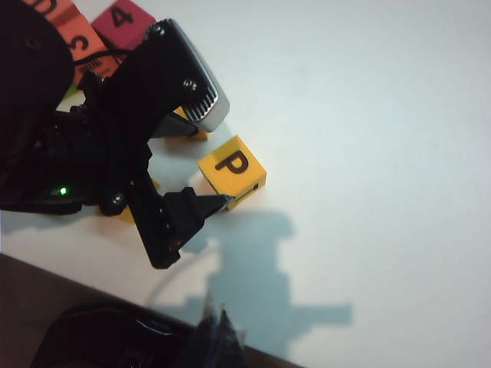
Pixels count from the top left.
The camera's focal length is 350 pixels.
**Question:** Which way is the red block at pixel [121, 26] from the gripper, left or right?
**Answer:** Relative to the gripper, the red block at pixel [121, 26] is on the left.

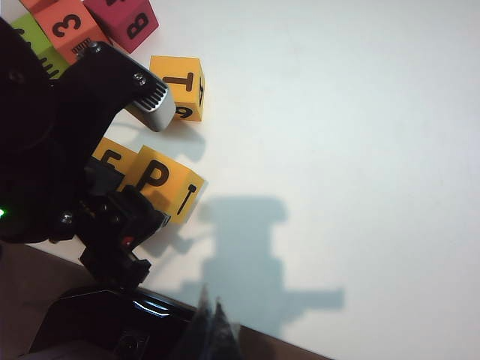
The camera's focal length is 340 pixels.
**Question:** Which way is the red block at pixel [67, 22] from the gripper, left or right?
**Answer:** Relative to the gripper, the red block at pixel [67, 22] is on the left.

